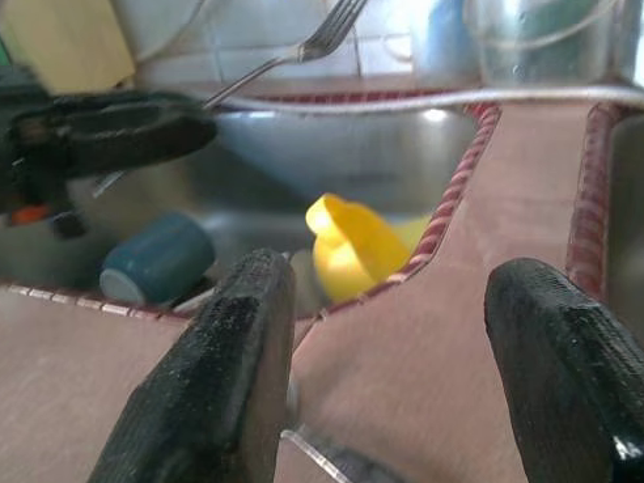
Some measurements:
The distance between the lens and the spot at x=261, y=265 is 9.5 cm.
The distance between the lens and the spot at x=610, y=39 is 38.8 cm.
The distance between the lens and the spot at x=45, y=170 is 22.4 cm.
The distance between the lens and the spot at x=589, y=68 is 39.1 cm.
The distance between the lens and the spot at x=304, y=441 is 17.8 cm.
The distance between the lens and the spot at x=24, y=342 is 26.2 cm.
